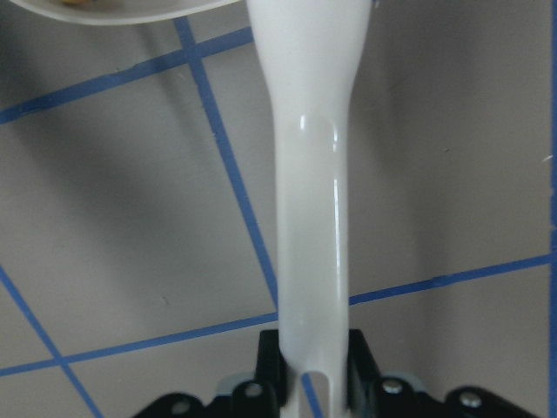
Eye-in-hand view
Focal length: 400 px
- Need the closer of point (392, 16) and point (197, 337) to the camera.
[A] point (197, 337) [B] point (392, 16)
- [B]
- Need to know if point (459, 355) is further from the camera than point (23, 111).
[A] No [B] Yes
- [B]
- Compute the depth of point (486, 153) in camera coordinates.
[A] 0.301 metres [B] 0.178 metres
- [A]
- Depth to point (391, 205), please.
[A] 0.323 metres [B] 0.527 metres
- [A]
